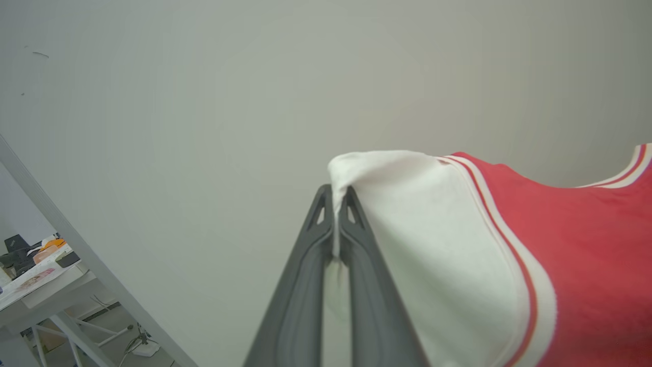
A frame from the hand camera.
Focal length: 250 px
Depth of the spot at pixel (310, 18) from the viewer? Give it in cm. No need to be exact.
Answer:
32
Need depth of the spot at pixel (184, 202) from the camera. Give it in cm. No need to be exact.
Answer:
35
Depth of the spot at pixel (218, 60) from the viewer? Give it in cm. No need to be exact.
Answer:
31
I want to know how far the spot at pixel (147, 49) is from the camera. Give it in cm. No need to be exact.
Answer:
30
